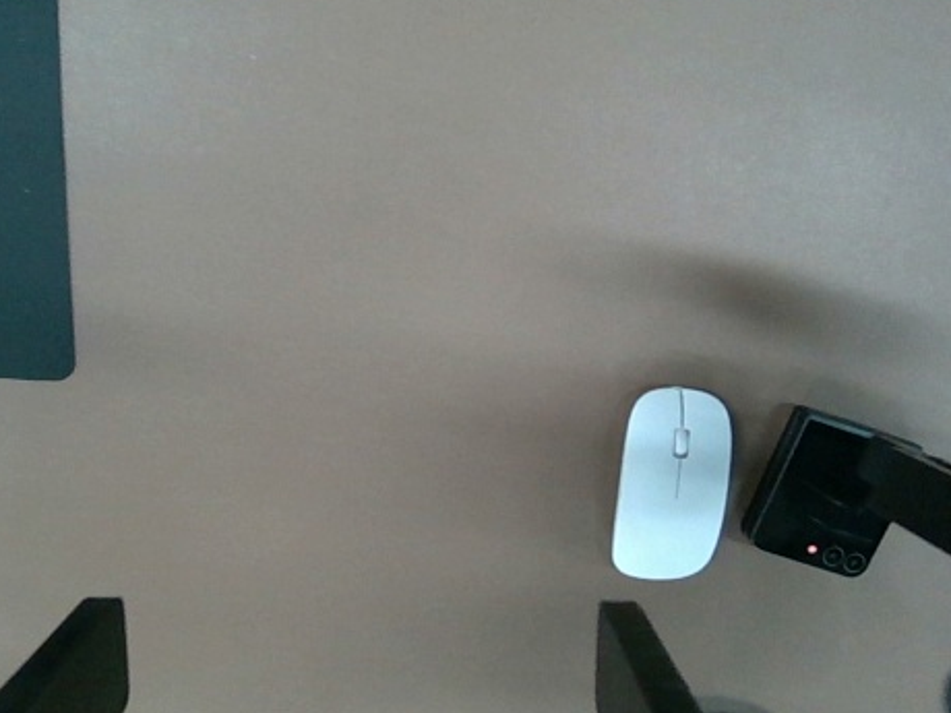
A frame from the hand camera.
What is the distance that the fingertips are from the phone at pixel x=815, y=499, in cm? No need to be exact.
36 cm
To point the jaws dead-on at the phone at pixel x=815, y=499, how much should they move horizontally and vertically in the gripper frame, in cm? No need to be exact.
23 cm right / 5 cm down
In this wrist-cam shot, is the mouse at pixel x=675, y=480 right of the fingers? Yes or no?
yes
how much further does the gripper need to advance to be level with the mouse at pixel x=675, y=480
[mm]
258 mm
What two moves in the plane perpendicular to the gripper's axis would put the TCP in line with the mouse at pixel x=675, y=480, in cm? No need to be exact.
15 cm right / 3 cm down
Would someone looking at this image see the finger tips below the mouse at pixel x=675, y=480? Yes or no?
yes
